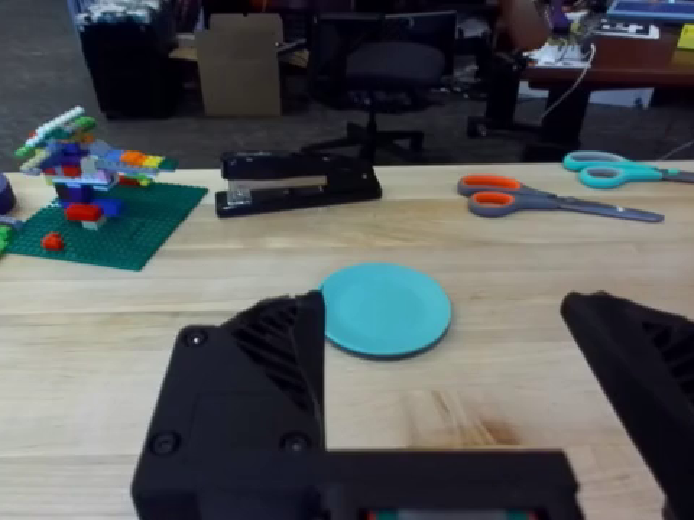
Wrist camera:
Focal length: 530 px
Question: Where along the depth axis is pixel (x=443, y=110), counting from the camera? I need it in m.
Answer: 3.288 metres.

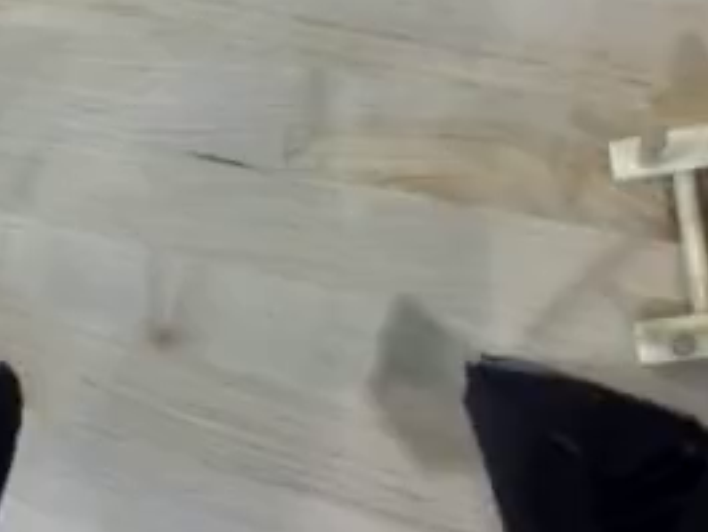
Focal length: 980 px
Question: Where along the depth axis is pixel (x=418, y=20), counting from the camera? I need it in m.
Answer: 0.412 metres.

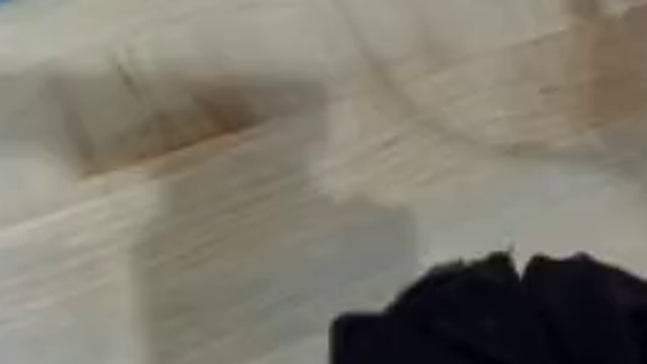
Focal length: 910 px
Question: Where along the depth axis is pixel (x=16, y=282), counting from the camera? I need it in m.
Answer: 0.353 metres.

